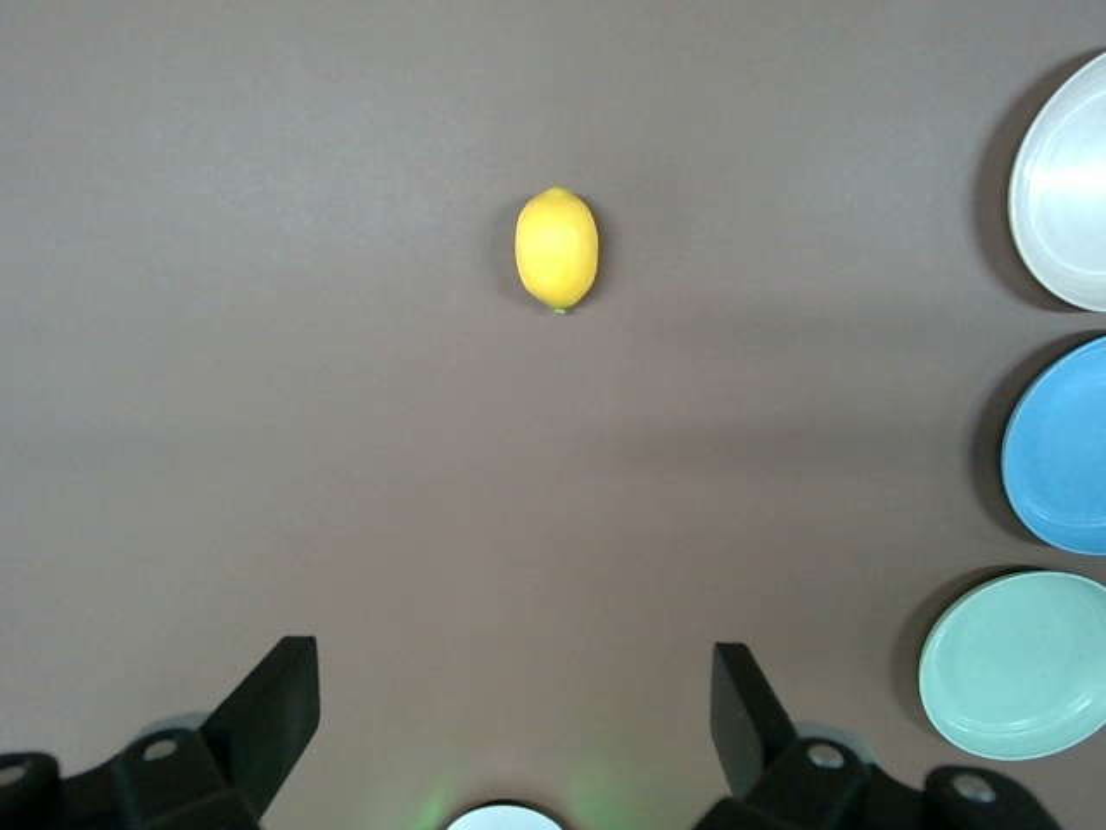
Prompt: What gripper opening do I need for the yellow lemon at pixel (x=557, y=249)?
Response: Roughly 6.2 centimetres

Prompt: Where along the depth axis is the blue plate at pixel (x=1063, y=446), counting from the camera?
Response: Roughly 56.9 centimetres

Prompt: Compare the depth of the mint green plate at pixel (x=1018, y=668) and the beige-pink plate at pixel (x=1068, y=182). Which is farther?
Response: The mint green plate

